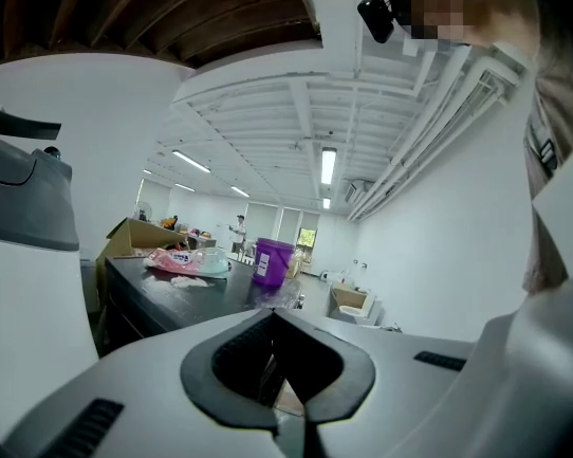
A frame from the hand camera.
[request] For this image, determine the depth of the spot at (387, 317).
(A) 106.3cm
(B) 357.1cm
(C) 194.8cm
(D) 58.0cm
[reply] C
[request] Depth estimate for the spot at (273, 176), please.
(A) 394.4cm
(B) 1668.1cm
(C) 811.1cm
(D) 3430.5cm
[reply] A
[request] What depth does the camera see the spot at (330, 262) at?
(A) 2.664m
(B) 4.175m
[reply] B
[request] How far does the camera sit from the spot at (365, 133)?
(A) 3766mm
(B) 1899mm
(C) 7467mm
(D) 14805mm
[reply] B
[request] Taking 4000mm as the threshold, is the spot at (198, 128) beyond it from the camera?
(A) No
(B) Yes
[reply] A
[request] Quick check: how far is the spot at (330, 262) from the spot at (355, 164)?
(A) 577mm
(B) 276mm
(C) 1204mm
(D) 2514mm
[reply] D
